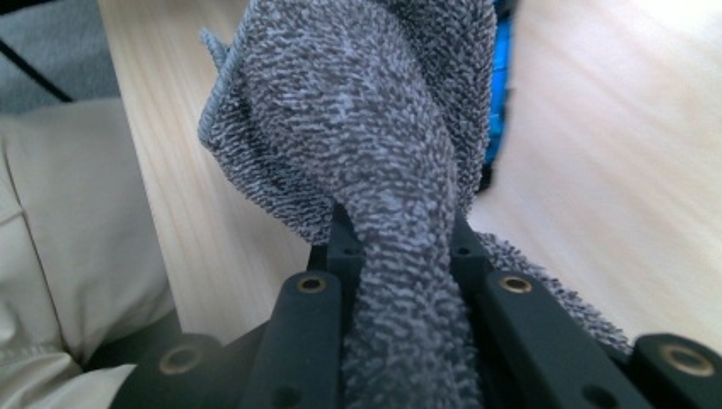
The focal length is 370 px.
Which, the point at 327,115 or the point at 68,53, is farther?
the point at 68,53

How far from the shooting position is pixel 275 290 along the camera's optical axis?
0.144 meters

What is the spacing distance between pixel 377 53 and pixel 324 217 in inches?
1.79

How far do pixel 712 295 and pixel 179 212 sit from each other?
21.3cm

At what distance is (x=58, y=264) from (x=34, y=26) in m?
1.221

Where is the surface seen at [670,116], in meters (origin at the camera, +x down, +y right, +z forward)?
(-0.042, 0.148, 0.176)

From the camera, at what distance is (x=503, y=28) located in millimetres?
175

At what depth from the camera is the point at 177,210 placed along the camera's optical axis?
16.4 centimetres

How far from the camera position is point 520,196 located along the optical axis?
159 mm

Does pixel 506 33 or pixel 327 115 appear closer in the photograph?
pixel 327 115

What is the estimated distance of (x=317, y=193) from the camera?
10.3 cm

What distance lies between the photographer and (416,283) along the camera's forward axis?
7.0 centimetres

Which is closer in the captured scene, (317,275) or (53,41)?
(317,275)

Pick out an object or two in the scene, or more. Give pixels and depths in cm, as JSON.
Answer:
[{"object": "soft grey fuzzy cloth", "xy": [375, 161], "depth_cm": 8.2}]

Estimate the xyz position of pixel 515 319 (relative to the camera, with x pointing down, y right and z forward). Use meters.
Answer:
(0.019, 0.025, 0.060)

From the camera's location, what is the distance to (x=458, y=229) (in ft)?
0.280

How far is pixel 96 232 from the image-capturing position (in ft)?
0.869
